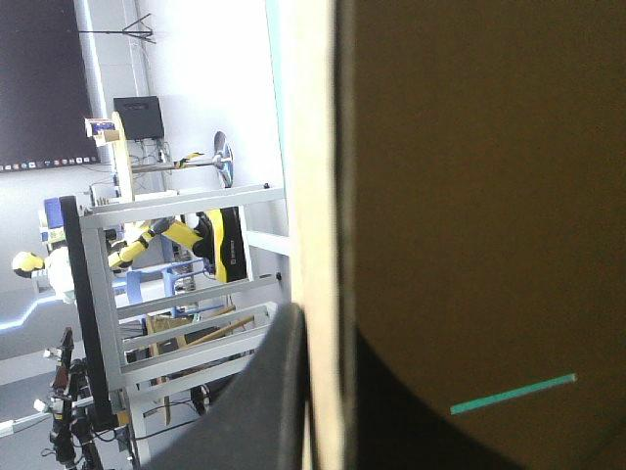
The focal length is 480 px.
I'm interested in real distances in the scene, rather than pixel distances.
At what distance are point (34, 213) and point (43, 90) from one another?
0.93m

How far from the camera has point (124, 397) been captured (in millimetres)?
1336

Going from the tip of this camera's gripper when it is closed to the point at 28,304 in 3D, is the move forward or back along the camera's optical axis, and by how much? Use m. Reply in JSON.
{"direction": "forward", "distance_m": 3.595}

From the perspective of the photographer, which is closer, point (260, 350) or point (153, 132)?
point (260, 350)

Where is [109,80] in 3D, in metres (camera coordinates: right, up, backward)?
(-1.582, 1.031, -3.858)

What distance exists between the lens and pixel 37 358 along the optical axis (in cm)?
373.4

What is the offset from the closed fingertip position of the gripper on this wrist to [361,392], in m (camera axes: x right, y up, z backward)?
(0.007, 0.003, 0.043)

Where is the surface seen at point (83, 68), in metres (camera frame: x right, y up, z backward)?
(-1.743, 1.106, -3.776)

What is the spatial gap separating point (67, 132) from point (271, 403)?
416.9cm

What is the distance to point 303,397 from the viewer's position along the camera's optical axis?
0.09 metres

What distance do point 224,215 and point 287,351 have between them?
2357 millimetres

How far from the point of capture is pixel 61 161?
3.75m

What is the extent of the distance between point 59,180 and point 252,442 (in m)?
4.17

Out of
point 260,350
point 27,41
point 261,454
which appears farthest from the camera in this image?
point 27,41

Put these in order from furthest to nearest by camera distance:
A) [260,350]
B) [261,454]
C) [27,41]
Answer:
[27,41] > [260,350] > [261,454]

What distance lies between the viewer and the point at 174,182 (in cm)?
358.0

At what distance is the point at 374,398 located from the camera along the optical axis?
76 mm

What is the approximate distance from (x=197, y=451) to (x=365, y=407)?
25 millimetres

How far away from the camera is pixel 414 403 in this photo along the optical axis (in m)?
0.07

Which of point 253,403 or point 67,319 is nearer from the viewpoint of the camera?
point 253,403

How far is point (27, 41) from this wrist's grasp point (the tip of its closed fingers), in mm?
4226

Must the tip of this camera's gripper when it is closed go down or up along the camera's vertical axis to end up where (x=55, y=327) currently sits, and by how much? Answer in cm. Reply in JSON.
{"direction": "down", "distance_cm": 87.9}

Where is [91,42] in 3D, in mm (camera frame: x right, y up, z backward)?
(-1683, 1303, -3779)

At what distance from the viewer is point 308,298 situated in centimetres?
10.6

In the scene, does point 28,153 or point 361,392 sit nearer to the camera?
point 361,392

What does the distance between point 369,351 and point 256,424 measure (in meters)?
0.03

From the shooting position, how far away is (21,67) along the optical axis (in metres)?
3.58
